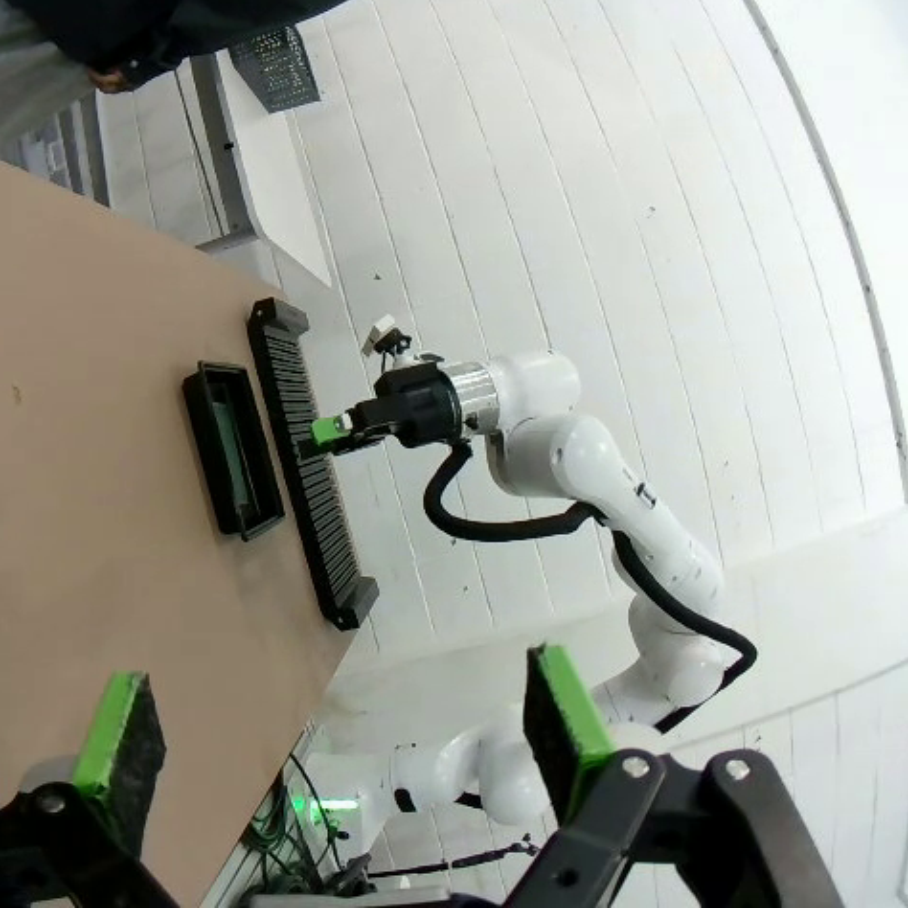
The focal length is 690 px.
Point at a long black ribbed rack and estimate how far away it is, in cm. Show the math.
Pixel: (276, 324)
Edge pixels: (270, 300), (354, 626)
Span in pixels = √((354 - 270)² + (626 - 300)²) = 337 px
Physical span ≈ 46.8 cm
Distance from the camera = focal length × physical span / span in pixels = 690 × 46.8 / 337 = 95.8 cm
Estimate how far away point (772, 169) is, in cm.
186.0
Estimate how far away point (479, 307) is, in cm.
208.5
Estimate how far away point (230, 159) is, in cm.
116.4
